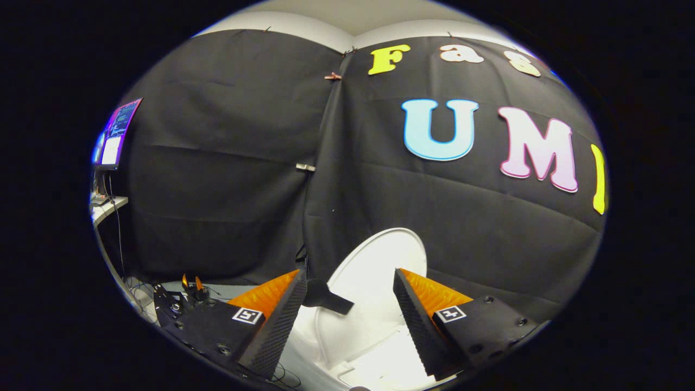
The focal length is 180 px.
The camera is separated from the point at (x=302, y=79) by 746 mm.
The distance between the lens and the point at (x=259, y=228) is 849 mm.
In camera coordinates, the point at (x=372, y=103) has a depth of 812 mm.
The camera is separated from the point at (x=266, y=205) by 845 mm.
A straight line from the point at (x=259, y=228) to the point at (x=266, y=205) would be 153 mm long.
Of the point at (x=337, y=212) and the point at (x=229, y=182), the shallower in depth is the point at (x=229, y=182).
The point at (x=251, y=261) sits 873 mm from the camera.
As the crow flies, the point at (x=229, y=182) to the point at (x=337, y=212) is 584 mm.
